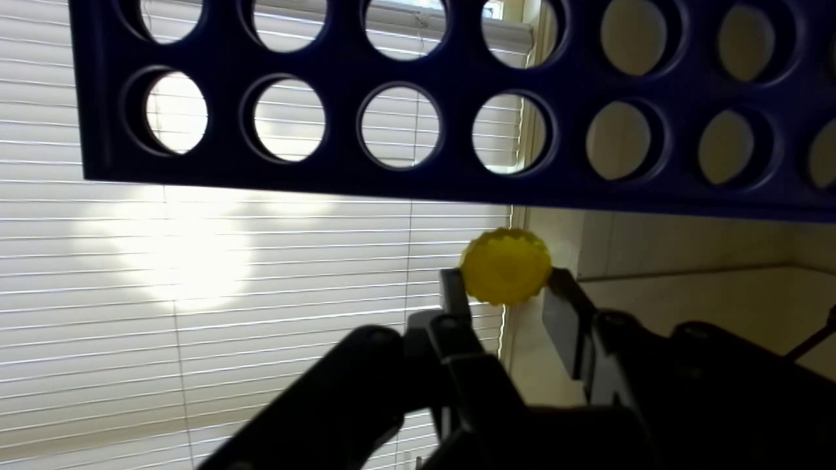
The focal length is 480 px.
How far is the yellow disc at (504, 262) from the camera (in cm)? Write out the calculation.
Actual size ≈ 2.8 cm
Opposite edges: (495, 229), (517, 305)
Size in pixels = √((517 - 495)² + (305 - 229)²) = 79 px
Depth = focal length · actual size / size in pixels = 480 · 2.8 / 79 = 17.0 cm
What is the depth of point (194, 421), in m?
0.66
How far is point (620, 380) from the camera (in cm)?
9.7
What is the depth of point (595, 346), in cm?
11.9
